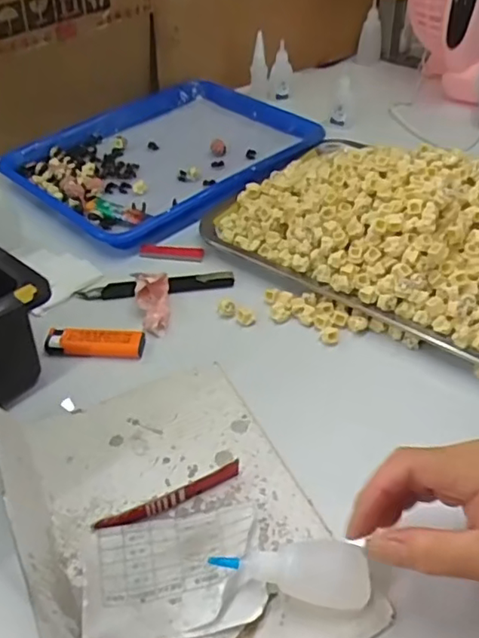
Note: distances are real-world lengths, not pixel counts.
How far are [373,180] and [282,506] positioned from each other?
12.00 inches

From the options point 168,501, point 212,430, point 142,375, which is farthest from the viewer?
point 142,375

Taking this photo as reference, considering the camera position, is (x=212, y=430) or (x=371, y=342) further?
(x=371, y=342)

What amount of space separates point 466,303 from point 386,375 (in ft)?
0.282

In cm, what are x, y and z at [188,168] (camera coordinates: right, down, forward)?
(-6.0, -17.5, 68.8)

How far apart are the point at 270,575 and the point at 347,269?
275 mm

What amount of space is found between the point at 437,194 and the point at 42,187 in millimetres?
422

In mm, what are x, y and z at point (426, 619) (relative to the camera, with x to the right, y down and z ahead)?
(104, 167, 328)

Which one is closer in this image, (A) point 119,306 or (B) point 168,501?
(B) point 168,501

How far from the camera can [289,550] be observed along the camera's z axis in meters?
0.332

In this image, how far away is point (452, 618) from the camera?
0.327m

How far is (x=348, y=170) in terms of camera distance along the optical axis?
561mm

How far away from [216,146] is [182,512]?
47.9 cm

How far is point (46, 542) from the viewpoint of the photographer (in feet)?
1.125

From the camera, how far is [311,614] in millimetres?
330

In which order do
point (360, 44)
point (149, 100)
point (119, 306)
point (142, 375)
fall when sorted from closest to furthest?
point (142, 375) < point (119, 306) < point (149, 100) < point (360, 44)

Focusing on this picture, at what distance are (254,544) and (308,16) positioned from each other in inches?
33.06

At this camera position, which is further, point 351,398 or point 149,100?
point 149,100

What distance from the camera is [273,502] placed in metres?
0.385

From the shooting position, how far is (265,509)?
381 mm

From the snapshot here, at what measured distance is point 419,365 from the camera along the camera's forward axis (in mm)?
477

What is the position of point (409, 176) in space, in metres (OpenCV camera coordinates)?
(0.149, -0.125, 0.523)

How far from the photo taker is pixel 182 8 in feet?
2.617
